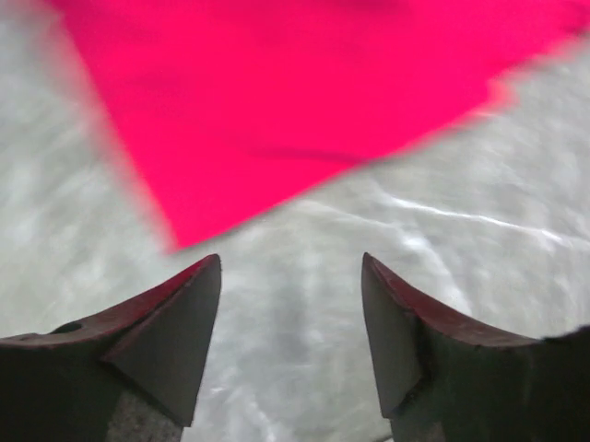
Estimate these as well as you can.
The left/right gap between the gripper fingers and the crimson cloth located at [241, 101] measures 3.3 centimetres to the left.
